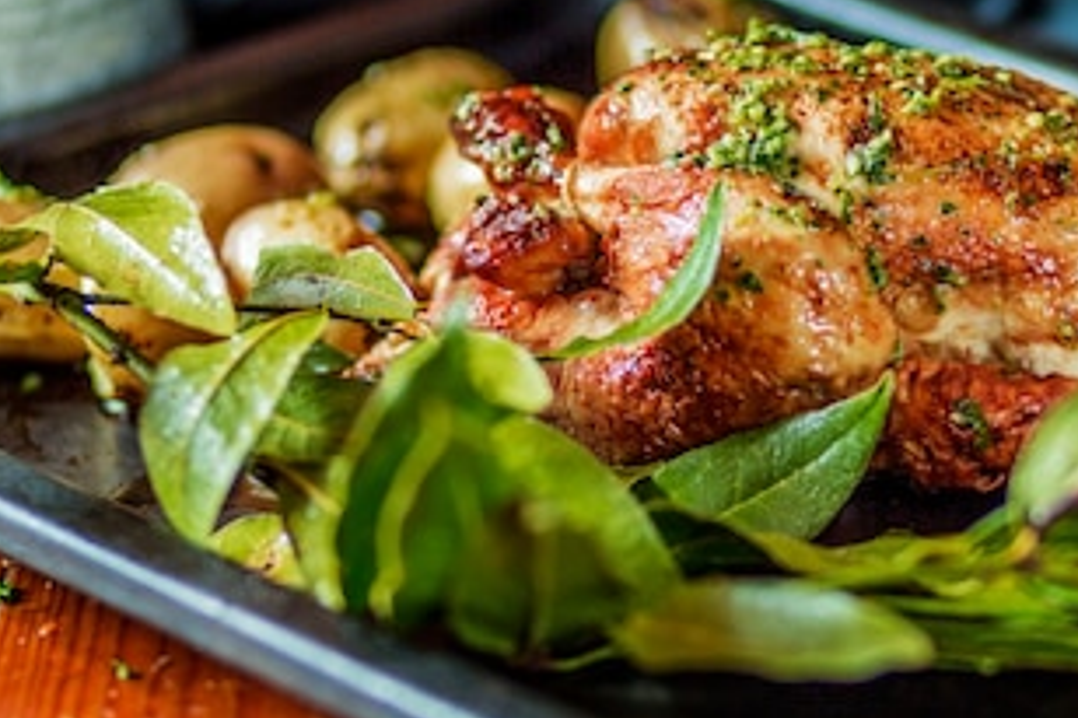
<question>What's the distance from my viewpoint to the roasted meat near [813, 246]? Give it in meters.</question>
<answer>Around 0.991 m.</answer>
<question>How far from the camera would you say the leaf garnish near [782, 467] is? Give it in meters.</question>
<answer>Around 0.971 m.</answer>
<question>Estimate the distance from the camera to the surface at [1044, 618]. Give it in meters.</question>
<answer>Around 0.924 m.</answer>
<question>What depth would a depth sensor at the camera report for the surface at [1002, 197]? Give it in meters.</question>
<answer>Around 1.004 m.</answer>
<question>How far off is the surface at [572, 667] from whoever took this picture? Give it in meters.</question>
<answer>Around 0.919 m.</answer>
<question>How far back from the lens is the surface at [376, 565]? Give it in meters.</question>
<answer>Around 0.904 m.</answer>
